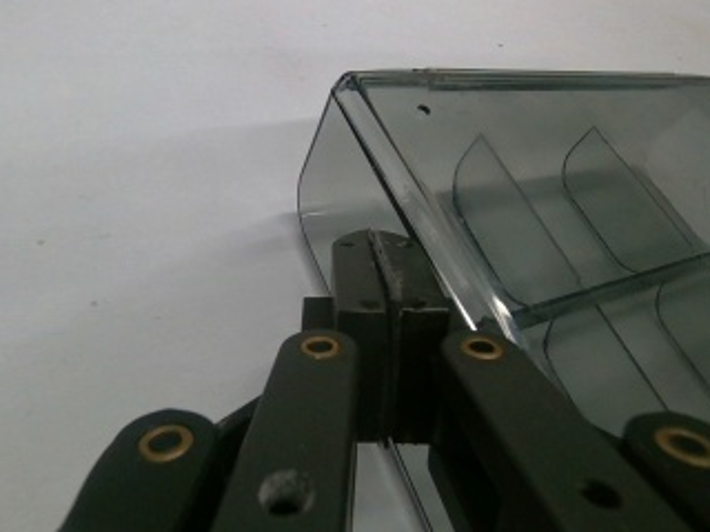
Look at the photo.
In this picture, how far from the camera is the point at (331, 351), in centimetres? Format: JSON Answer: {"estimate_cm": 7}
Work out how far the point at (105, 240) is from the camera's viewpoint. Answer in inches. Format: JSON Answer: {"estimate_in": 5}
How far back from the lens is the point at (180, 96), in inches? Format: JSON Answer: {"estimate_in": 6}
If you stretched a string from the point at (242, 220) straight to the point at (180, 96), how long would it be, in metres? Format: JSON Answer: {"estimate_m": 0.05}
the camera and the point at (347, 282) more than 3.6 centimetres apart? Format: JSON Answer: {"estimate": true}
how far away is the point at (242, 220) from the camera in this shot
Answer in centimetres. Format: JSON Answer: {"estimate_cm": 14}
